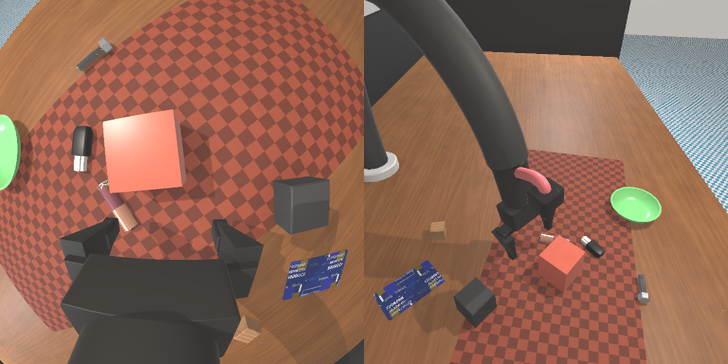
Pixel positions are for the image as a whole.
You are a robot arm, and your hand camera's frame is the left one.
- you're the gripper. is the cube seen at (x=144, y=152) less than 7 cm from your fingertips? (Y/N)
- Y.
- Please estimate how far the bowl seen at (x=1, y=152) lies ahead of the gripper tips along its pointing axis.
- Around 2.9 in.
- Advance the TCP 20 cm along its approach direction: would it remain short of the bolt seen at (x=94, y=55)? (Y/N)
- N.
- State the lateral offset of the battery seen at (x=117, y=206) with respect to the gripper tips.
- Left by 1.8 in.
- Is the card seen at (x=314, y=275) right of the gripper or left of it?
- Right.
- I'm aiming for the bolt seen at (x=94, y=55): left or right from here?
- Left.
